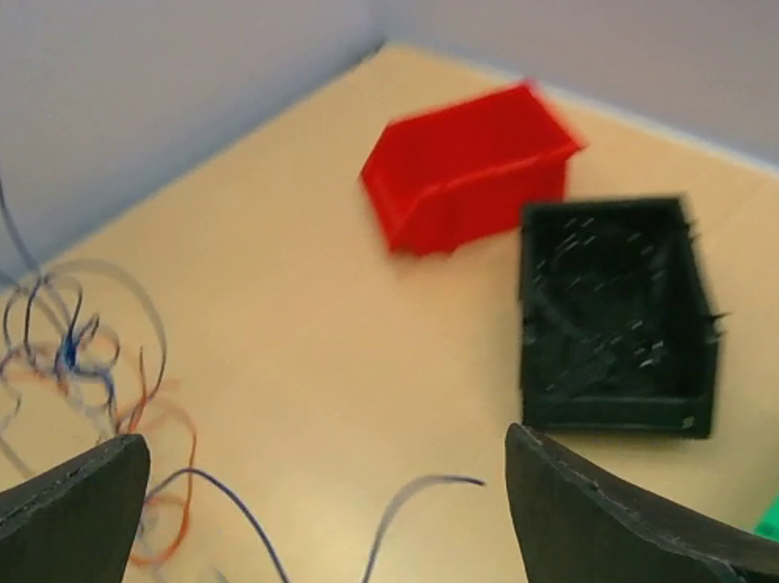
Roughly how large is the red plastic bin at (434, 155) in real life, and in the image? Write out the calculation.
Real size ≈ 19.0 cm
Edges: (373, 204), (570, 131)
Size in pixels = √((570 - 373)² + (204 - 131)²) = 210 px
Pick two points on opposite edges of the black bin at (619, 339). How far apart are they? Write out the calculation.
Real size ≈ 12.2 cm
Edges: (522, 318), (715, 318)
Size in pixels = 715 - 522 = 193 px
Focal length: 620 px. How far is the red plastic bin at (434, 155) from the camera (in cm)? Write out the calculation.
Distance from the camera = focal length · real size / size in pixels = 620 · 19.0 / 210 = 56.1 cm
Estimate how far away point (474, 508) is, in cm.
43.6
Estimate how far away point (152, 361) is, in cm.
58.8
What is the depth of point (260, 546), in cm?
44.9
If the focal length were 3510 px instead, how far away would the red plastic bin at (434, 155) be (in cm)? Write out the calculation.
Distance from the camera = focal length · real size / size in pixels = 3510 · 19.0 / 210 = 317.6 cm
